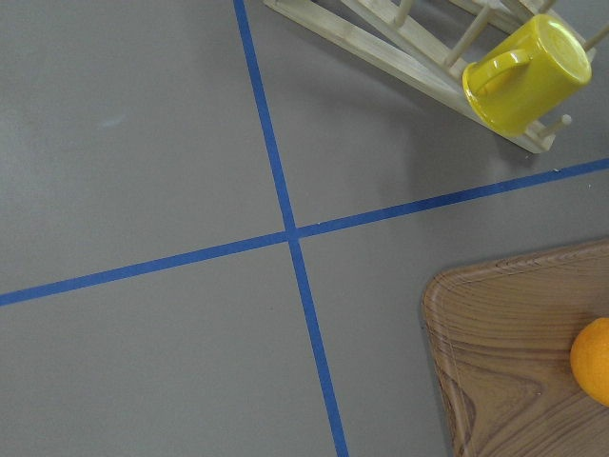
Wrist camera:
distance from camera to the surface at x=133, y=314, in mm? ~396 mm
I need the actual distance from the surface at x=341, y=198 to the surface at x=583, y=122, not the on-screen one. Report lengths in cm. ~25.5 cm
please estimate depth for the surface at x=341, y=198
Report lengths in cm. ~41.7 cm
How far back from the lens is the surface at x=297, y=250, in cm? ~40.9 cm
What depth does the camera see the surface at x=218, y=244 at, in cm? ~40.7 cm
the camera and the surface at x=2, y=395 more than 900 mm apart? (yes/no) no
